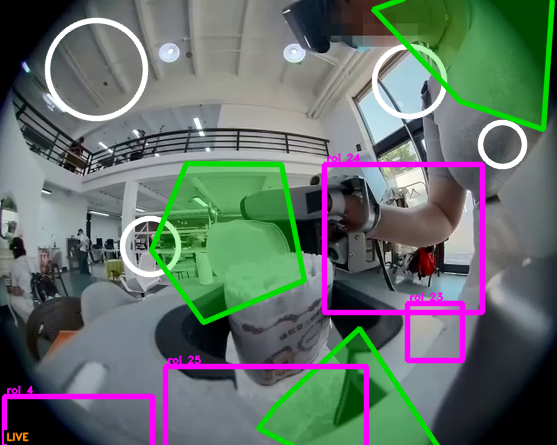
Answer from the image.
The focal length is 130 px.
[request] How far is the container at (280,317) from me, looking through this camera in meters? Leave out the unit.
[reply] 0.10
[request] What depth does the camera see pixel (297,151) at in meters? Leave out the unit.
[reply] 3.29
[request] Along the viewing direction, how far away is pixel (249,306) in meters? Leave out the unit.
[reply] 0.10
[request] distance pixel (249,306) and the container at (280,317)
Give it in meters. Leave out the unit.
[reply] 0.03
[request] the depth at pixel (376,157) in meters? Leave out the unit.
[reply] 2.43
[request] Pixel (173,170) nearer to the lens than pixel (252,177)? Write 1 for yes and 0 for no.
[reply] 1
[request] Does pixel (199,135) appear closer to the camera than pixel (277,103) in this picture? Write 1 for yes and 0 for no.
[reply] 1
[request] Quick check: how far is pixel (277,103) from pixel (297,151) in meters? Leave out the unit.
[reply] 1.94
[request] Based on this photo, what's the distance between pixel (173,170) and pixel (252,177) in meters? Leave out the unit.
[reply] 2.04
